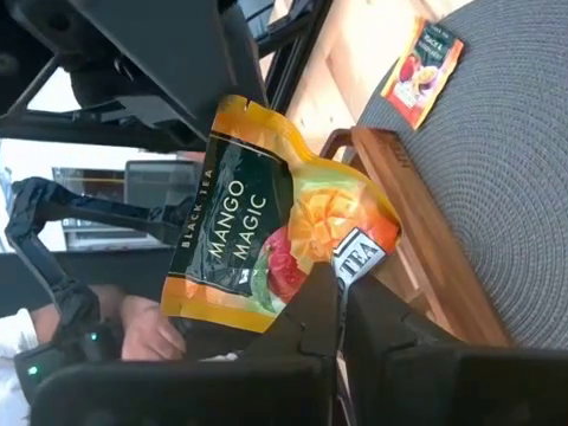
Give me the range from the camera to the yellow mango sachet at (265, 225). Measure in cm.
11.1 cm
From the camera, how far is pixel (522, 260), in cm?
24.7 cm
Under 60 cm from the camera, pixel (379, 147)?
Yes
